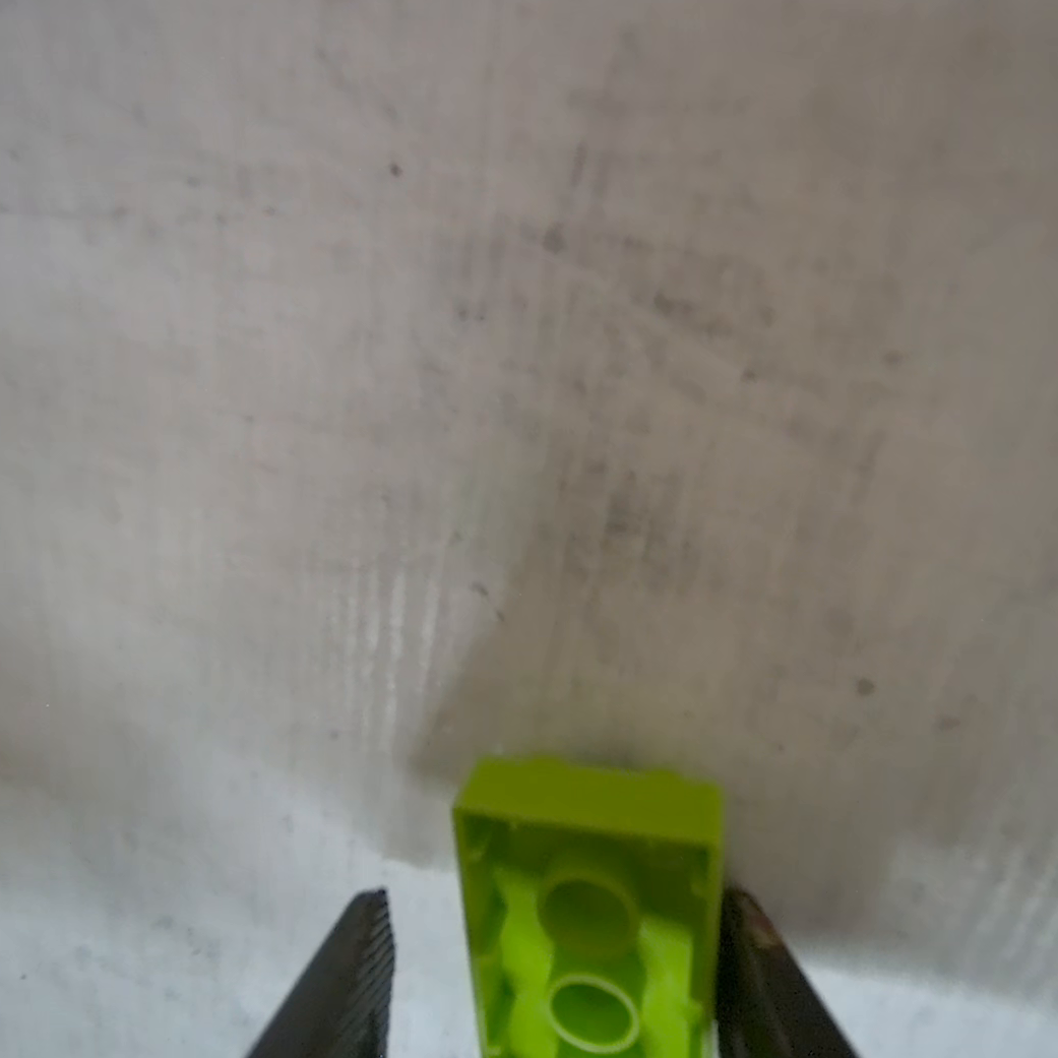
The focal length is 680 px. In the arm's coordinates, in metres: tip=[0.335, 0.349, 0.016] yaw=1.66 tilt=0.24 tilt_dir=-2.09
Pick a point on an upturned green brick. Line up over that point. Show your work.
Upturned green brick: at (590, 1011)
Where the gripper would land: (559, 940)
Gap right in the picture ≈ 0.006 m
Gap up in the picture ≈ -0.005 m
Picture right, in the arm's axes = (cos(yaw), sin(yaw)) = (cos(1.66), sin(1.66)) = (-0.089, 0.996)
Picture up, in the arm's axes = (-sin(yaw), cos(yaw)) = (-0.996, -0.089)
Move = gap right · picture right + gap up · picture up = 0.006 · (-0.089, 0.996) + (-0.005) · (-0.996, -0.089) = (0.004, 0.006) m
New position = tip + move = (0.335, 0.349) + (0.004, 0.006) = (0.339, 0.355) m
Distance to move = √(0.004² + 0.006²) = 0.007 m
Lined up before the move (within 0.02 m)? 0.007 < 0.02, so yes
